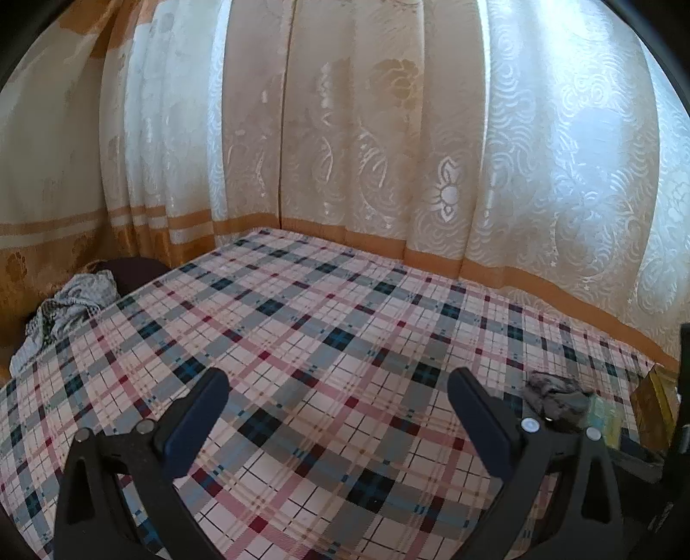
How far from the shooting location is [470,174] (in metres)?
0.26

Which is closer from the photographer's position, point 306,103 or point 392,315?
point 392,315

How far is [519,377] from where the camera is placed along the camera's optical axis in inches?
7.63

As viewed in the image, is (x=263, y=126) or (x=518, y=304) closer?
(x=518, y=304)

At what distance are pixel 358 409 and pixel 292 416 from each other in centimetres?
4.6

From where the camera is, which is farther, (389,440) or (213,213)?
(213,213)

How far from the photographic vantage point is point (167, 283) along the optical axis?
29.2 cm

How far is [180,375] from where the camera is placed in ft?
0.59

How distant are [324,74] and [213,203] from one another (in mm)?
312

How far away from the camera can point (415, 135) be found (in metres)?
0.27

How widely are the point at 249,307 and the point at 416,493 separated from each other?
0.23m

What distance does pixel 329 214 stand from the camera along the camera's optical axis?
397mm

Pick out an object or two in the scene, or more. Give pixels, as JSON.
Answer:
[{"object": "crumpled grey cloth", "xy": [69, 310]}]

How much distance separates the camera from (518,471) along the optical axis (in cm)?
4.4

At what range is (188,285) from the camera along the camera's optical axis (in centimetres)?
29.2

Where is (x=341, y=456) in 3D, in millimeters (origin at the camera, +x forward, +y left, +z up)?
(142, -2, -100)

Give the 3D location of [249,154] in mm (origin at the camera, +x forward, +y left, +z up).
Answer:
(384, 149, 238)

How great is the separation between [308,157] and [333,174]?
4.7cm
